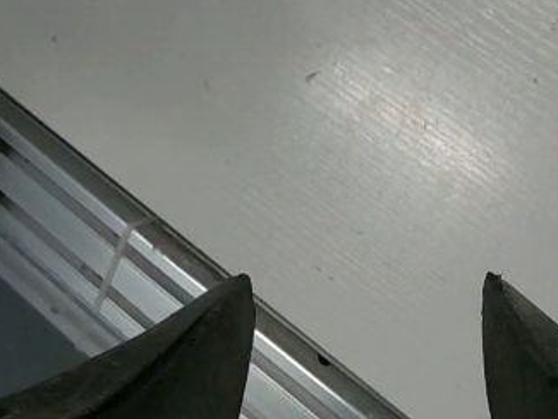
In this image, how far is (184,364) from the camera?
0.338 ft

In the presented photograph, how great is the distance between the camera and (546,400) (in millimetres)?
79

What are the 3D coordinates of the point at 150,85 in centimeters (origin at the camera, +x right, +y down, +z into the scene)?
(-6.4, -6.3, 35.5)

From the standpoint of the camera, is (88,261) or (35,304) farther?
(35,304)

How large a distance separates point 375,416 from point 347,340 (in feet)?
0.125

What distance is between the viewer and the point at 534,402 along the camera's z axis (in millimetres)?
86

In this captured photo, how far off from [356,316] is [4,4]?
0.869ft

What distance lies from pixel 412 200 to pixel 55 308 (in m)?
0.237

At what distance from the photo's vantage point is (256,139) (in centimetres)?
32.5

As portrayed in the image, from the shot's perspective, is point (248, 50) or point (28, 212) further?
point (28, 212)

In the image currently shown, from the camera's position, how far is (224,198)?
342mm

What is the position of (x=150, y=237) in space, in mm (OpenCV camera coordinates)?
(-67, 15, 372)

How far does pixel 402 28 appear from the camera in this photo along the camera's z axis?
27.6 centimetres

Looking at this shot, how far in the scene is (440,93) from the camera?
27.2 cm

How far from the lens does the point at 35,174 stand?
0.412 m

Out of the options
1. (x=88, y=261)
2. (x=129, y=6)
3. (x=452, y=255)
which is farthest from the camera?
(x=88, y=261)

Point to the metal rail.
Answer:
(289, 366)

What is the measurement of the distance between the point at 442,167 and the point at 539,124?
44 millimetres
